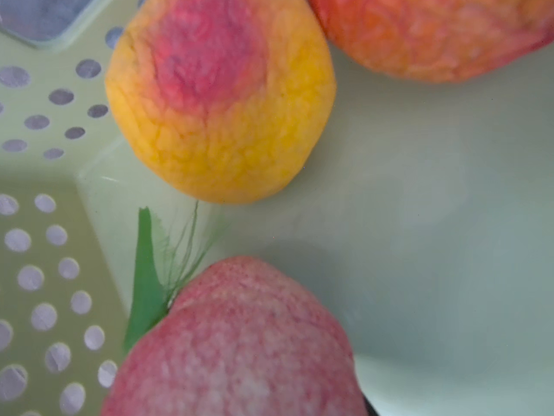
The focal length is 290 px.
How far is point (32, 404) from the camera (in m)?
0.092
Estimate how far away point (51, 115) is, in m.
0.111
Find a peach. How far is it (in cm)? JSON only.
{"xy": [222, 79], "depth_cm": 6.3}
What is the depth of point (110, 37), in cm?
9.6
